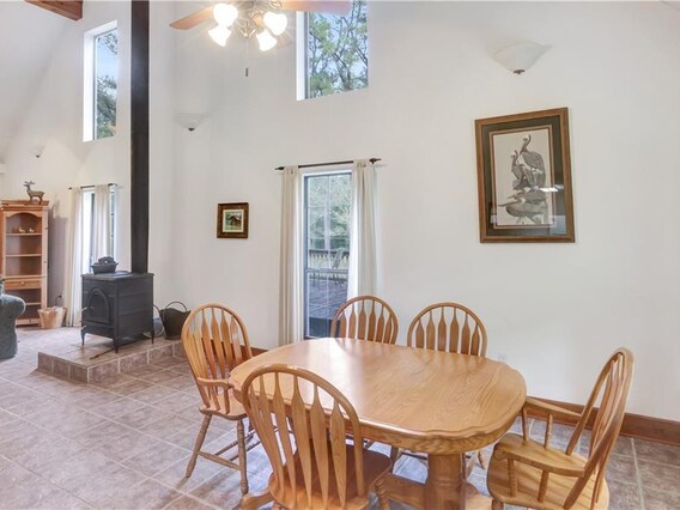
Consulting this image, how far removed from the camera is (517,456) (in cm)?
145

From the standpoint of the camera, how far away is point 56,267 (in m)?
6.81

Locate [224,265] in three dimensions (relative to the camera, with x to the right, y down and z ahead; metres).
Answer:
(-1.41, 0.12, 4.92)

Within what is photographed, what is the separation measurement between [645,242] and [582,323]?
74cm

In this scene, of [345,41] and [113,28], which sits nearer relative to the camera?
[345,41]

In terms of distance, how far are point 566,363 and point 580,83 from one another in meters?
2.17

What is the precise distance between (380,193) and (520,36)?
1.72 meters

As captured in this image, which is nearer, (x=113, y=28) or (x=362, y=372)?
(x=362, y=372)

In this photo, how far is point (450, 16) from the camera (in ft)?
11.4

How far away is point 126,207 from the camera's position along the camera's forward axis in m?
5.70

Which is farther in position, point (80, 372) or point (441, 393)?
point (80, 372)

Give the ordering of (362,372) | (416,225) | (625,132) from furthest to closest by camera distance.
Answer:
(416,225) → (625,132) → (362,372)

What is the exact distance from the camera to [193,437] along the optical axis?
2.89m

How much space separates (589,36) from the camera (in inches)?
116

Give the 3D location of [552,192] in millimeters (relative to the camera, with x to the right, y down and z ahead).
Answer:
(1673, -494, 3066)

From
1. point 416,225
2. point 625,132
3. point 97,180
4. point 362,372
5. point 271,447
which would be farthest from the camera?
point 97,180

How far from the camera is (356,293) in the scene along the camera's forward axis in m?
3.85

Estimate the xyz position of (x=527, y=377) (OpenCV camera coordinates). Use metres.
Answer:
(1.54, 1.00, 3.20)

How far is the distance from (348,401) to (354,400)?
0.52 ft

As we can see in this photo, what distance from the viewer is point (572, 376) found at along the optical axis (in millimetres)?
3039

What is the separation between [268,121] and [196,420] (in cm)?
315

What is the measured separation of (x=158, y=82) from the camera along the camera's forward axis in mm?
5271

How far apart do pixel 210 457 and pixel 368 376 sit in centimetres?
111
